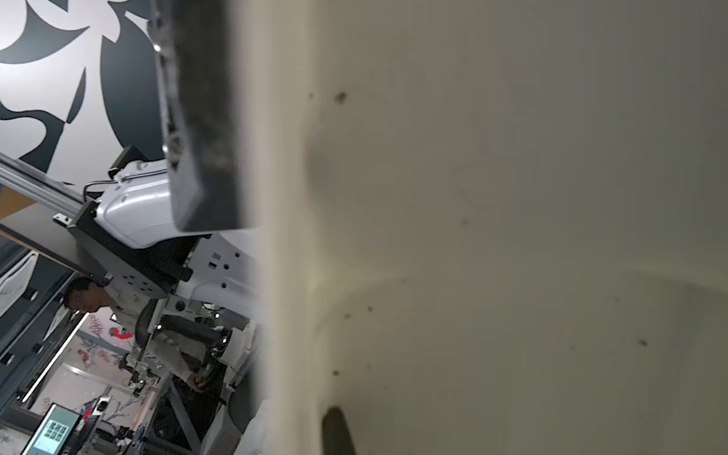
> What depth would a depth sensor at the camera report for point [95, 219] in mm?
368 mm
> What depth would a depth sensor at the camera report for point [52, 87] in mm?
605 mm
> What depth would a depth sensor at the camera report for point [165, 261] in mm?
408 mm
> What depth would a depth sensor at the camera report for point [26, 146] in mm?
650 mm
